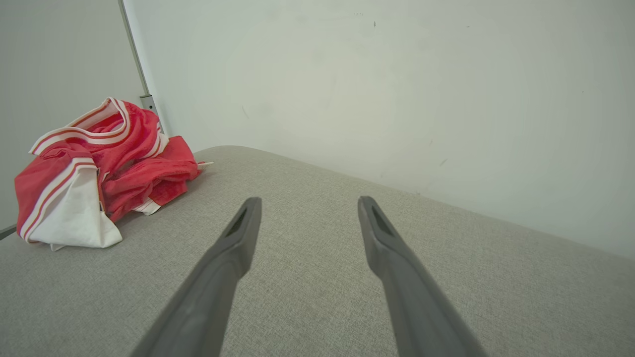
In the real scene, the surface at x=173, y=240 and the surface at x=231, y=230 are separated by 23.7 centimeters, point to point.
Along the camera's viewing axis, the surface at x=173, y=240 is 27.9 centimeters out.
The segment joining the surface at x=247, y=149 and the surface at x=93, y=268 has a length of 32.1 centimeters.
